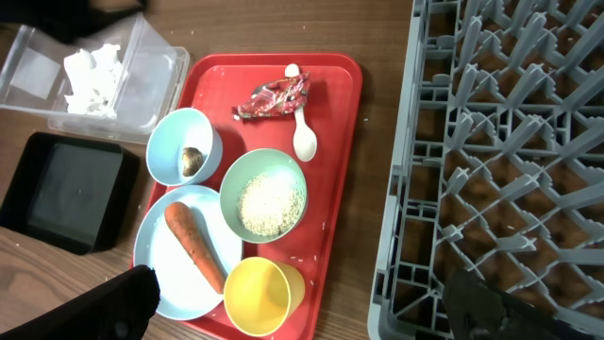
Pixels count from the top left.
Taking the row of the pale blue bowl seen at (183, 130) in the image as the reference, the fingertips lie below it.
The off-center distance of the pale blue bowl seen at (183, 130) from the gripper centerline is 17.9 cm to the left.
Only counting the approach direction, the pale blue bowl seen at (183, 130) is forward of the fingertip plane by 37.8 cm.
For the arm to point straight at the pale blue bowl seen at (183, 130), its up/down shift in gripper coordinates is 7.0 cm down.
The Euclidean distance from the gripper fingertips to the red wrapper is 37.0 cm.
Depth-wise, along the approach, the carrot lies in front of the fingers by 29.0 cm.
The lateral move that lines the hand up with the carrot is 16.8 cm to the left.
